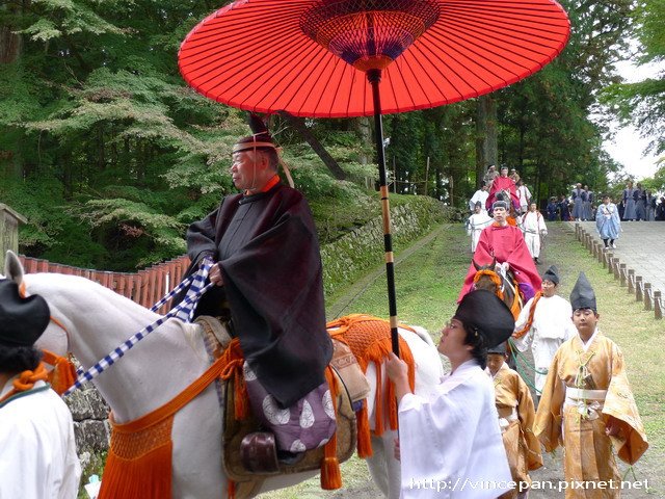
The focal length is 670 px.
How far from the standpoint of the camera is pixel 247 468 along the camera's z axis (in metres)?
3.42

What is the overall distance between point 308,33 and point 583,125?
30042 mm

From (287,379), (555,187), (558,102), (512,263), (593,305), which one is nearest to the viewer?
(287,379)

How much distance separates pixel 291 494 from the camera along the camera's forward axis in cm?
634

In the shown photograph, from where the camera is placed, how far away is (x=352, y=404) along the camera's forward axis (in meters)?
4.03

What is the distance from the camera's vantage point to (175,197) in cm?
1247

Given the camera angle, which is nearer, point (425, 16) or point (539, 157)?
point (425, 16)

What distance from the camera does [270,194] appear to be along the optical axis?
12.6 ft

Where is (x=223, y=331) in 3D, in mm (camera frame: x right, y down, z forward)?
(-600, 451, 3689)

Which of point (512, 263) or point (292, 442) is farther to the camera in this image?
point (512, 263)

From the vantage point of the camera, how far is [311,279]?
361 centimetres

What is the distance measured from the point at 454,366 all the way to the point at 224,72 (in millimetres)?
2094

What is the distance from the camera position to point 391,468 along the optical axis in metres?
4.51

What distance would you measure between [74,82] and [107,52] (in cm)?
127

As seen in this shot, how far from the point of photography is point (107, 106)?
437 inches

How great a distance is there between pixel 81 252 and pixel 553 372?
986 centimetres

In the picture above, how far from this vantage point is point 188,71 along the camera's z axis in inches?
149

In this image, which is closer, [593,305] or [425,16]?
[425,16]

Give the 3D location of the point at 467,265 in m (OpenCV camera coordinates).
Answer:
(4.21, 0.50, 20.89)

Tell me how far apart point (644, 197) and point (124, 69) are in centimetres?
2919

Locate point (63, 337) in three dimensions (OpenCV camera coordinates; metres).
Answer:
(-1.24, 0.40, 3.07)

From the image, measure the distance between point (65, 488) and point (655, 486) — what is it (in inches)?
229

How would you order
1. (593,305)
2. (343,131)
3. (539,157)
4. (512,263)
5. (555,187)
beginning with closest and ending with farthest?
(593,305)
(512,263)
(343,131)
(539,157)
(555,187)
